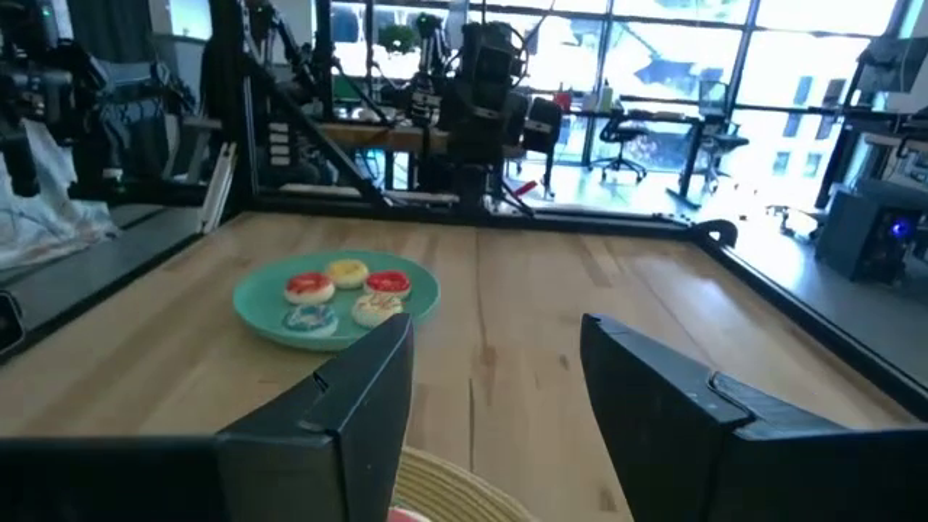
How far are the pincers' tips from the teal plate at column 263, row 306? Around 39.8 cm.
How far are the pincers' tips from the white-frosted donut at column 374, row 306? Around 34.7 cm.
